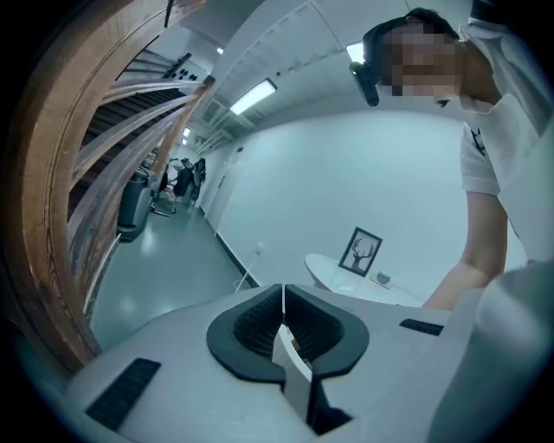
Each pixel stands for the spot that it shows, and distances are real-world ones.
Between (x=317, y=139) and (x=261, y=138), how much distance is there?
1.233 meters

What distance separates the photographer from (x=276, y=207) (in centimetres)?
138.9

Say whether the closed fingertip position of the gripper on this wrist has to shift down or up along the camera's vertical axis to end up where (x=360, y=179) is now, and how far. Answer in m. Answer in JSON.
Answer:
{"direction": "up", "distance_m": 0.371}

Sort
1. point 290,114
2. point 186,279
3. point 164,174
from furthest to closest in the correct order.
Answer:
point 164,174 > point 290,114 > point 186,279

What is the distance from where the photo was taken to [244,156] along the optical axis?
2.277 metres

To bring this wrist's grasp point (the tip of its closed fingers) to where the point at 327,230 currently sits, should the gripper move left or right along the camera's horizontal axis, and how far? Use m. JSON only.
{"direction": "right", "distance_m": 0.352}

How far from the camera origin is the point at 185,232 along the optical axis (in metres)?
1.745

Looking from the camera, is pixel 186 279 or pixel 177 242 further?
pixel 177 242

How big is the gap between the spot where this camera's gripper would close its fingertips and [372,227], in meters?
0.900

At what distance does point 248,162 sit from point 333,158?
1537 mm

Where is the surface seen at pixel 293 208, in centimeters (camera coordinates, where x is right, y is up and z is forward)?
(12.3, 11.2, 123.8)

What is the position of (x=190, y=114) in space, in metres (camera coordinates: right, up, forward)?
(-1.288, 1.508, 1.329)

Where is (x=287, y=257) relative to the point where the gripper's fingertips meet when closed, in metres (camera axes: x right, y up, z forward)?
(0.053, -0.275, 1.035)

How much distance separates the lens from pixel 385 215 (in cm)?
73.5

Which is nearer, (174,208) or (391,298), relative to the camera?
(391,298)

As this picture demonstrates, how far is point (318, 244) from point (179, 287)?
118.3 centimetres

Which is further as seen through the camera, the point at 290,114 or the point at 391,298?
the point at 290,114

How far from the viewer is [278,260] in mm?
1201

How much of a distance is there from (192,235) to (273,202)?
1.368 meters

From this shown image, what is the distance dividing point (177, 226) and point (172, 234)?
36.1 centimetres

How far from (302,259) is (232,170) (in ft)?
7.427

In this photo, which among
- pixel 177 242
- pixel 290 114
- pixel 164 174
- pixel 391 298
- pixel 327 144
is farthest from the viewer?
pixel 164 174

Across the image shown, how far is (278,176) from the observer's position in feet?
4.921

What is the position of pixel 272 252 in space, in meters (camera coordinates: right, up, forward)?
(-0.086, -0.312, 1.271)

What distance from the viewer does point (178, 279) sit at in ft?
2.966

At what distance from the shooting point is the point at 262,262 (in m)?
1.318

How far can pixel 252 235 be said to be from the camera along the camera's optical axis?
1530mm
